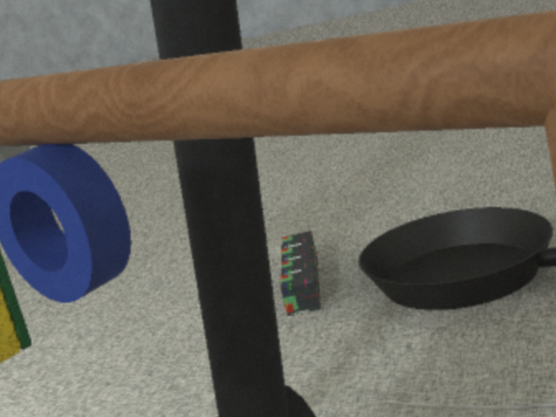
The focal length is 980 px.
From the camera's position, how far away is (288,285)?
1.25 m

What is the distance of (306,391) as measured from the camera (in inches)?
41.77

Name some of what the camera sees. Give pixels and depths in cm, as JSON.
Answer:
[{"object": "box", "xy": [300, 273], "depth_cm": 127.9}, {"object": "pan", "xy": [462, 257], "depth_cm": 129.9}]

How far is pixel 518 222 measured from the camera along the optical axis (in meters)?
1.29

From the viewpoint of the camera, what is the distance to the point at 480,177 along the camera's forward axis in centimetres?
160.0

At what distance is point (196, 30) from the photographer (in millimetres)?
539

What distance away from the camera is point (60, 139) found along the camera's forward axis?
1.098ft

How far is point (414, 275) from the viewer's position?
1279 millimetres

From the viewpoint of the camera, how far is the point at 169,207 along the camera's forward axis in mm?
1875
